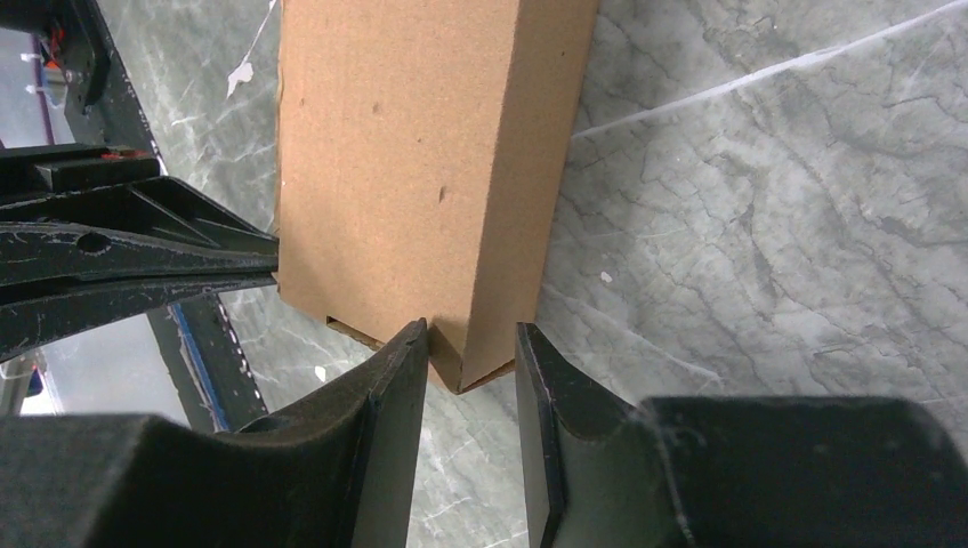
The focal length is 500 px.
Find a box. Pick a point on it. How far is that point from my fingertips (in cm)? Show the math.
Where the fingertips would meet: at (473, 333), depth ~ 14.9 cm
Box: at (428, 86), depth ~ 13.5 cm
Ahead = object depth - fingertip depth = 13.5 - 14.9 = -1.4 cm
Right of the fingertips ~ -1.2 cm
Down from the fingertips ~ -6.9 cm
Total distance = sqrt(ahead**2 + right**2 + down**2) = sqrt((-1.4)**2 + (-1.2)**2 + (-6.9)**2) = 7.1 cm
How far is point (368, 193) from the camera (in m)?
0.155
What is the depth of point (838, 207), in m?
0.127
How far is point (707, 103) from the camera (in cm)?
14.2
